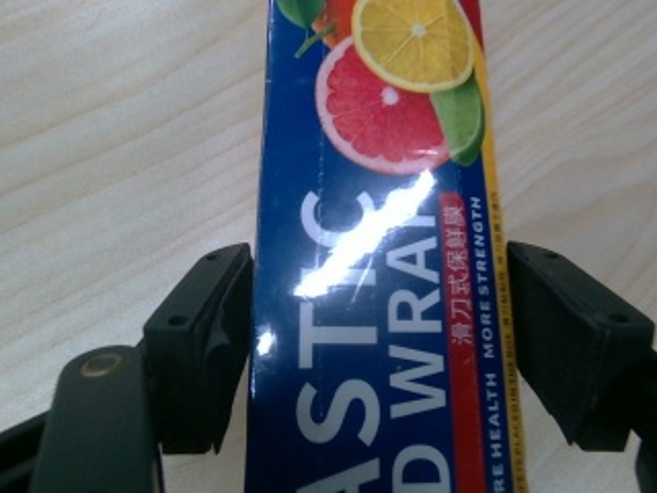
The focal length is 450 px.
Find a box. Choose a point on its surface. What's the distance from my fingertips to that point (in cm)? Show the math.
Where the fingertips would meet: at (372, 276), depth ≈ 11.4 cm
Box: at (384, 409), depth ≈ 7.4 cm
Ahead = object depth - fingertip depth = 7.4 - 11.4 = -4.0 cm
Right of the fingertips ≈ -0.1 cm
Down from the fingertips ≈ 2.0 cm
Total distance = sqrt(ahead^2 + right^2 + down^2) = sqrt((-4.0)^2 + (-0.1)^2 + 2.0^2) = 4.5 cm
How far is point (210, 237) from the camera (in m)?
0.131
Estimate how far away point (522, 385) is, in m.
0.133
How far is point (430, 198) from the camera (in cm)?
8.5
